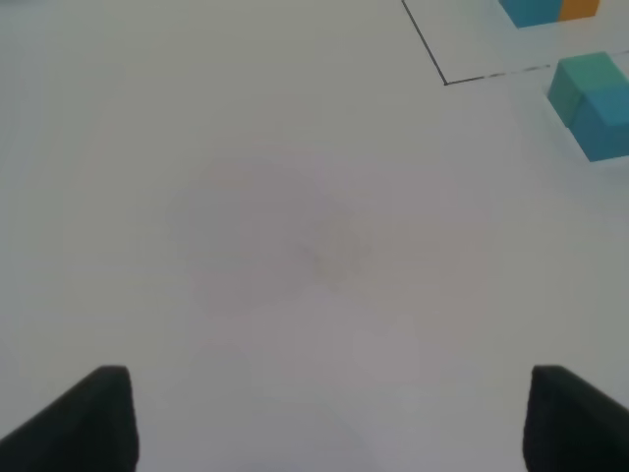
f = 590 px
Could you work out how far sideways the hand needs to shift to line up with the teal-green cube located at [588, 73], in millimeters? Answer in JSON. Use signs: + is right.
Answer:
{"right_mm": 212}
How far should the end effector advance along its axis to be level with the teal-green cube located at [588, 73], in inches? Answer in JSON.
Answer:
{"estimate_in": 15.3}
